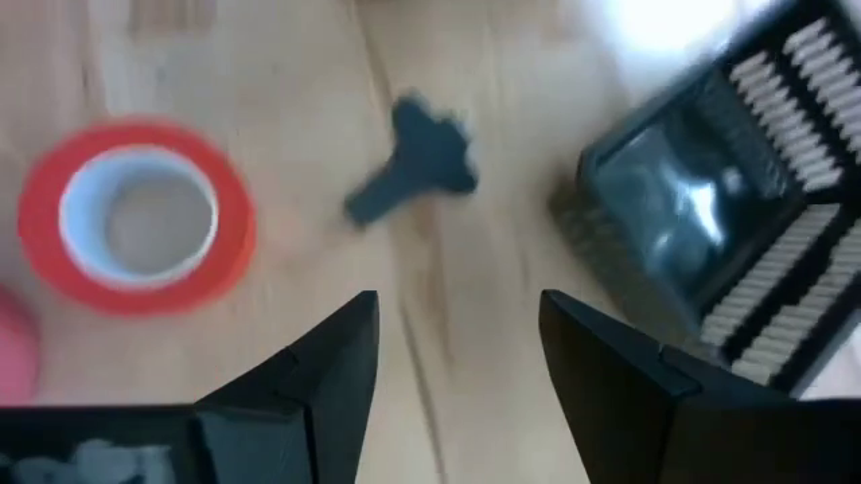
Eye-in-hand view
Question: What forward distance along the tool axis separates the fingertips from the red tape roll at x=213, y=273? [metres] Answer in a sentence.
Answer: The along-axis distance from the fingertips to the red tape roll at x=213, y=273 works out to 0.027 m.

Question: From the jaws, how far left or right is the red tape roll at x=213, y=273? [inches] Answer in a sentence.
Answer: The TCP must translate sideways to align with the red tape roll at x=213, y=273, by 3.0 in left.

